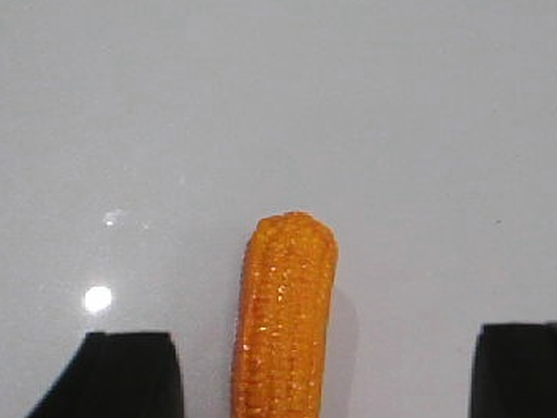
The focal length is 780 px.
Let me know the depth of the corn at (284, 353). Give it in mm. Approximately 345 millimeters.
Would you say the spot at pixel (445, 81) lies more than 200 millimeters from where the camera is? Yes.
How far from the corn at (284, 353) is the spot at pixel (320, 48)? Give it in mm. ~253 millimeters
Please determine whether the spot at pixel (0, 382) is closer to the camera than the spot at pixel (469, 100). Yes.
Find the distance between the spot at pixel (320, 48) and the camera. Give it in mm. Roughly 528 millimeters.
